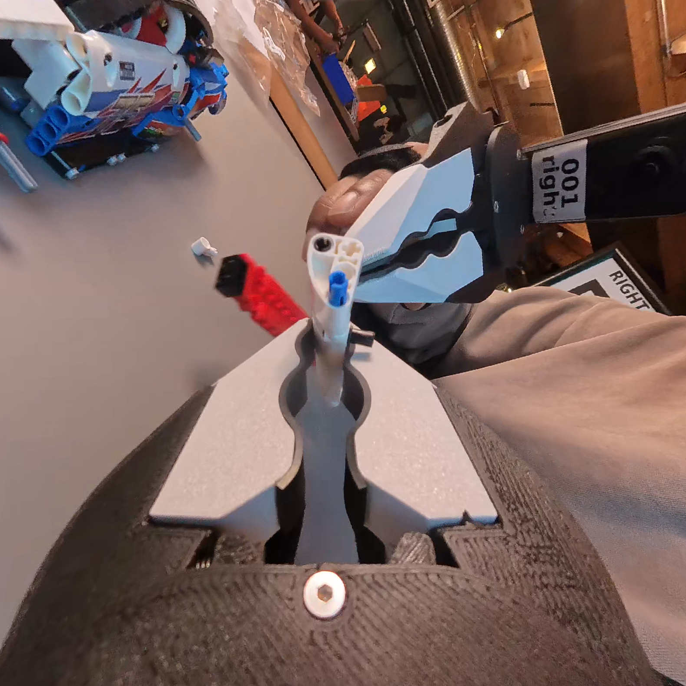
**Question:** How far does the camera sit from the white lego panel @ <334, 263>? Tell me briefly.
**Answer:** Around 9.6 centimetres.

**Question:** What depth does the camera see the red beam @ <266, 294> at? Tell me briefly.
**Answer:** It's about 14.9 centimetres away.

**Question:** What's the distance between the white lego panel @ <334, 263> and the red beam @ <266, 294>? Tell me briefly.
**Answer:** 6.1 centimetres

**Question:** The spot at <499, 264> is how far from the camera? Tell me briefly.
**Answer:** 20.4 centimetres, roughly.

